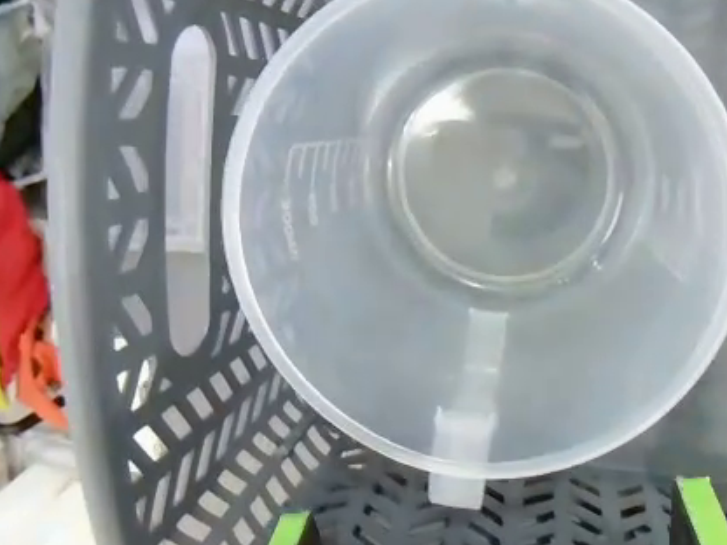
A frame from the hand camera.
(1) Taking pixel (689, 82) as the closer one, how much farther is pixel (589, 110) (millimetres)? Return JSON.
Solution: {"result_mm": 92}
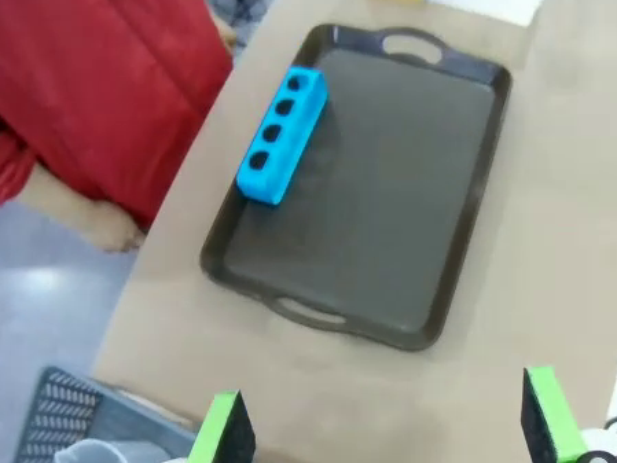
(2) Taking pixel (234, 315) as the closer one, how much farther is pixel (85, 246) (millimetres)? Return JSON.
Solution: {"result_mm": 1150}
